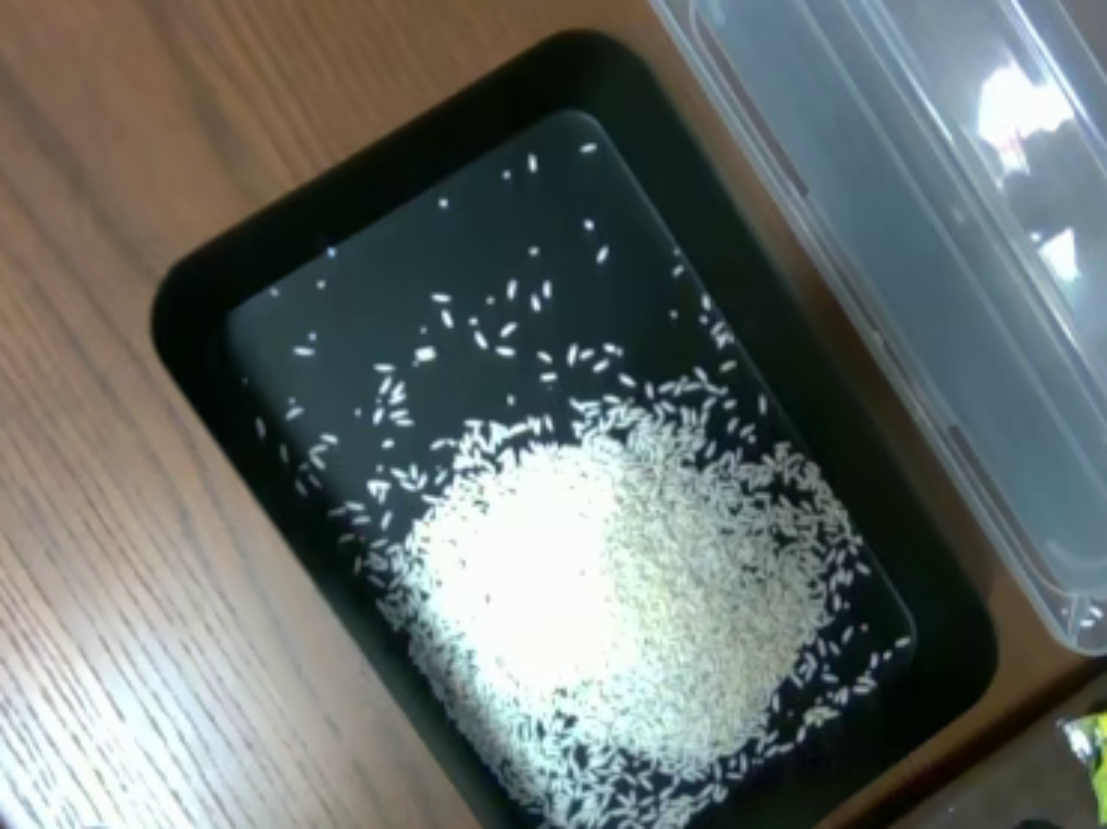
### What's the end-to-end length of the black tray at column 571, row 96?
Options: 631 millimeters | 289 millimeters
289 millimeters

### With the gripper opened to 100 millimeters, will the black tray at column 571, row 96 fit between the fingers?
Options: Yes | No
No

### The black tray at column 571, row 96 — depth?
Options: 170 millimeters | 350 millimeters
350 millimeters

